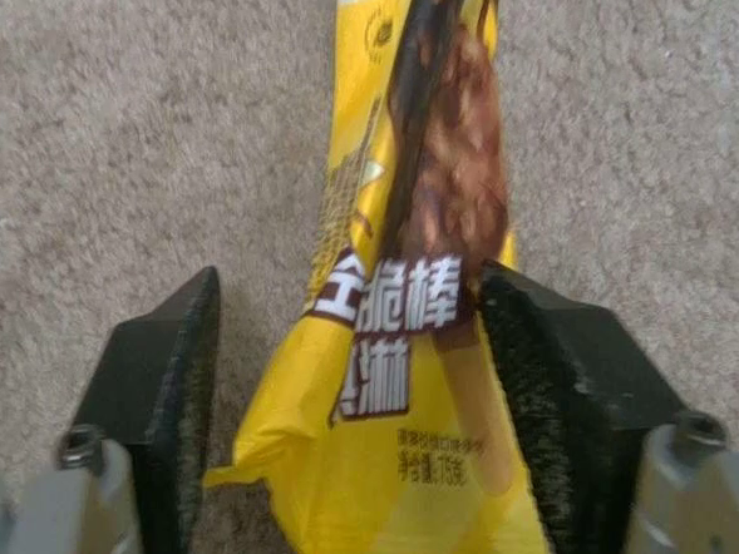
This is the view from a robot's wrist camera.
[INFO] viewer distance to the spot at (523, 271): 16 cm
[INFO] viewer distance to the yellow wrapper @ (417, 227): 13 cm
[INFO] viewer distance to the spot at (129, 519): 8 cm
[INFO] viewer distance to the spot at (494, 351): 13 cm
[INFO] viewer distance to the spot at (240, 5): 18 cm
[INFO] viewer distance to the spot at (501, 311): 12 cm
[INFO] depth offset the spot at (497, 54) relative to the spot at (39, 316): 3 cm
